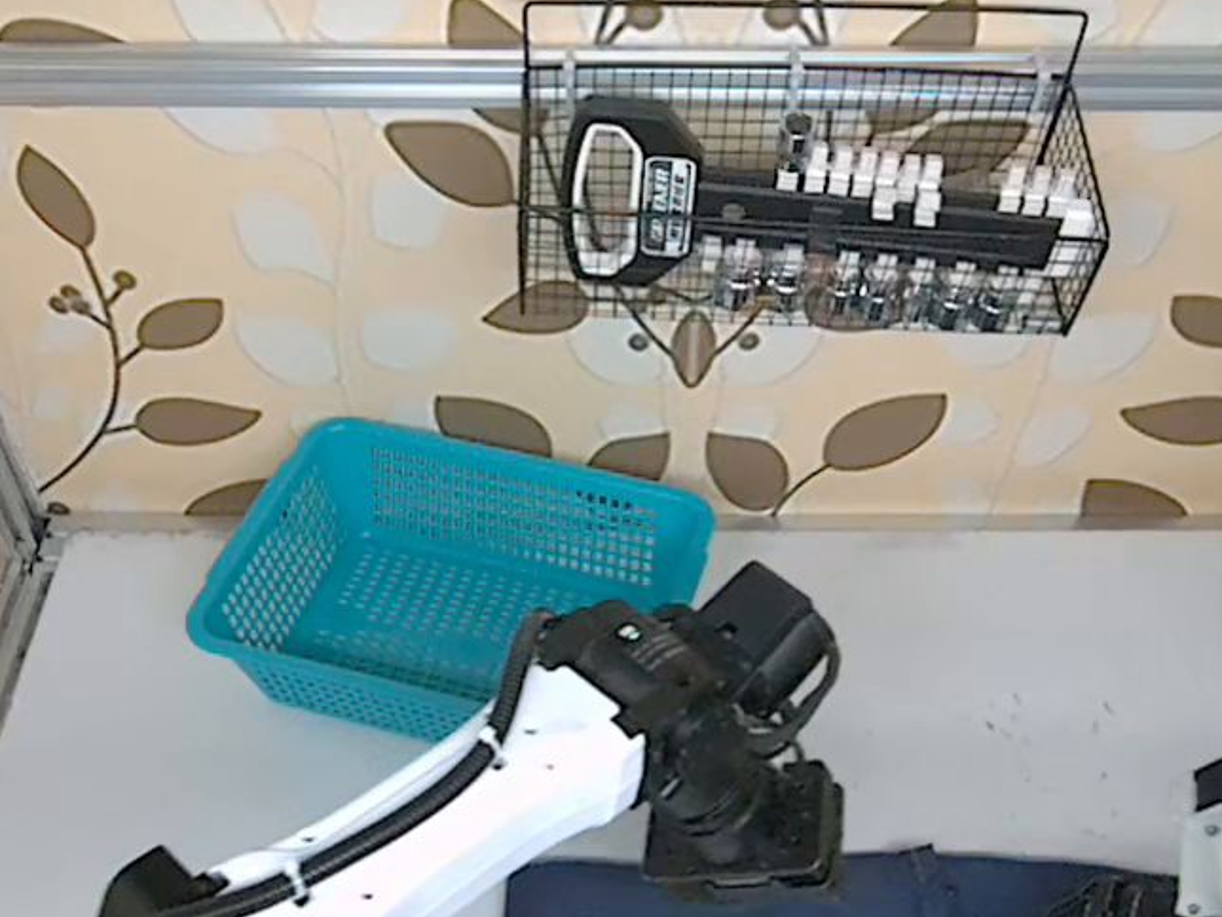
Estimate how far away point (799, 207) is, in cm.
84.8
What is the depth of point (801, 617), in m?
0.681
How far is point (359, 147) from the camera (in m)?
0.991
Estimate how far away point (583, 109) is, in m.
0.823
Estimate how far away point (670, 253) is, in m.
0.887
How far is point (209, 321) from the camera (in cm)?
110.7
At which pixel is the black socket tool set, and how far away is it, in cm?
(809, 228), 86.0 cm
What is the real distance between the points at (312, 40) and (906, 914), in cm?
71.3
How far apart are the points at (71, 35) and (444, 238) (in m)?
0.278
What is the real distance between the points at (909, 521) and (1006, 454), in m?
0.100
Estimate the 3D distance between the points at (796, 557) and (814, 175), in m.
0.479
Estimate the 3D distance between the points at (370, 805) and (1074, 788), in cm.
69.3
